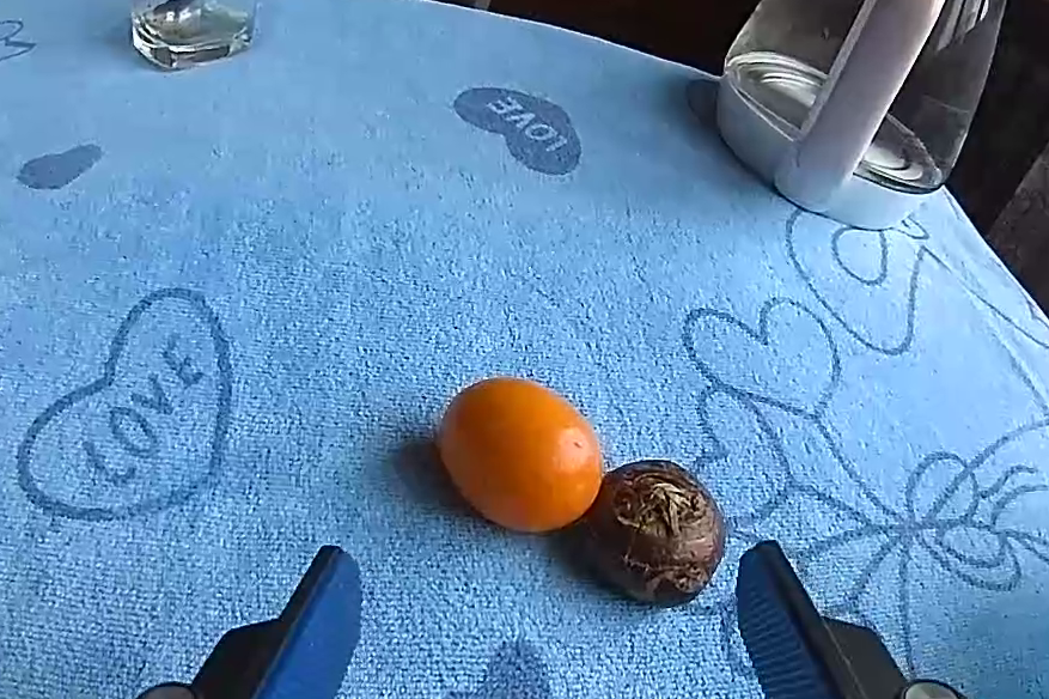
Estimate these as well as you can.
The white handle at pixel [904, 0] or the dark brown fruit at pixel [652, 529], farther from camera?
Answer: The white handle
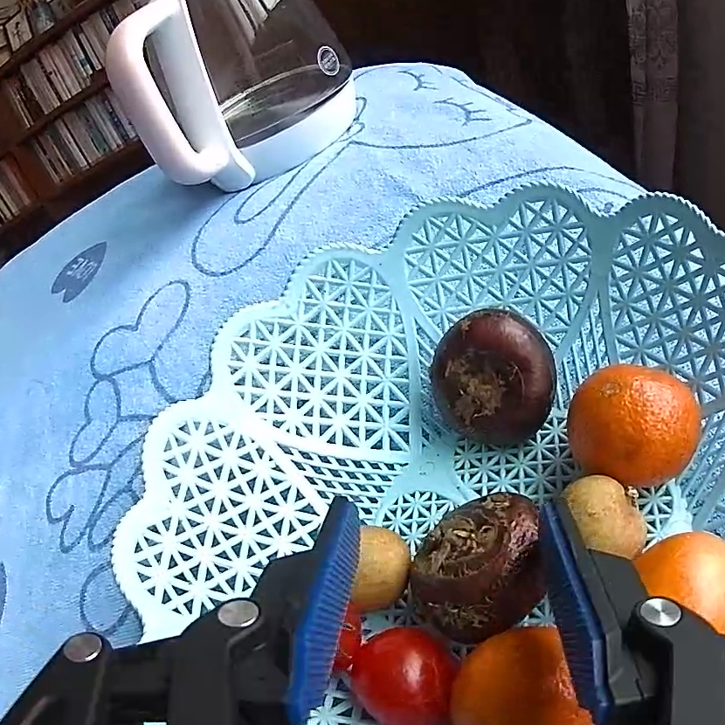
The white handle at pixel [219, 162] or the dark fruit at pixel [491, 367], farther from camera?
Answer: The white handle
